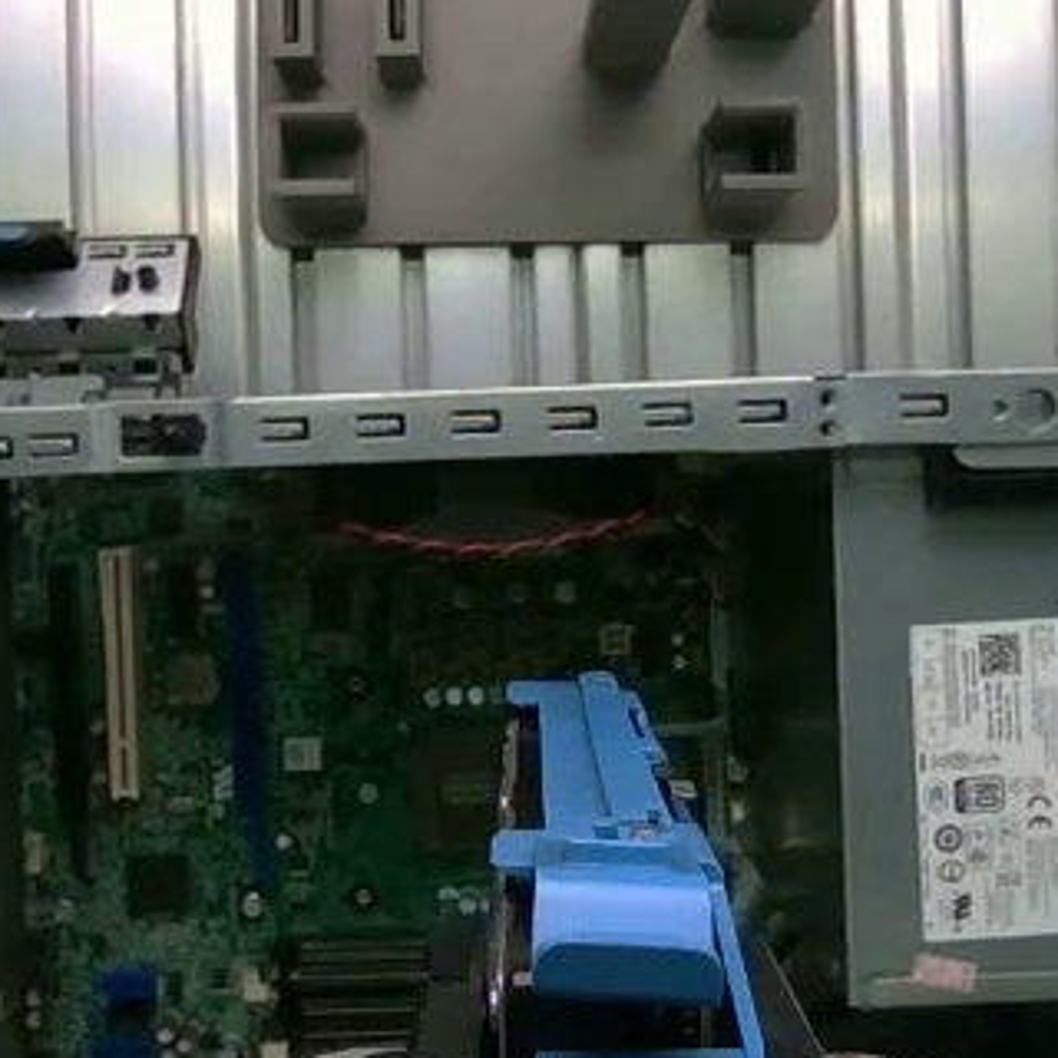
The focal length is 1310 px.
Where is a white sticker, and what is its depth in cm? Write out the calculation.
Pixel: (1000, 682)
Endpoints: (995, 621), (1010, 938)
Size in the image = sqrt((1010 - 995)^2 + (938 - 621)^2) = 317 px
Physical size ≈ 7.8 cm
Distance from the camera = focal length * physical size / size in the image = 1310 * 7.8 / 317 = 32.2 cm
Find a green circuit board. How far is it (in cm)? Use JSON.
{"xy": [259, 689], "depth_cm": 45.4}
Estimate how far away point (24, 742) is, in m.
0.456
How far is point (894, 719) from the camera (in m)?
0.318
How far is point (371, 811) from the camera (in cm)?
45.7
